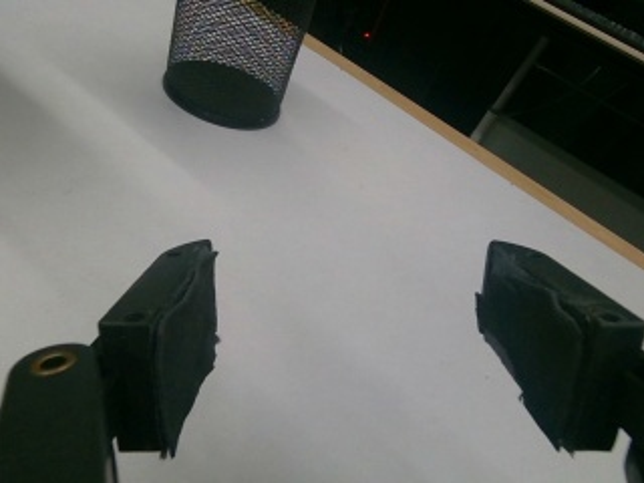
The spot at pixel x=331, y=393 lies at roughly 6.7 in from the camera.
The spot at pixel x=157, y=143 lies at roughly 9.6 in from the camera.
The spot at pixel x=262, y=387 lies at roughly 6.4 in from the camera.
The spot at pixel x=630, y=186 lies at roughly 57.4 in from the camera.
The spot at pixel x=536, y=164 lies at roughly 62.4 in from the camera.
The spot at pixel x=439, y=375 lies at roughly 7.8 in from the camera.
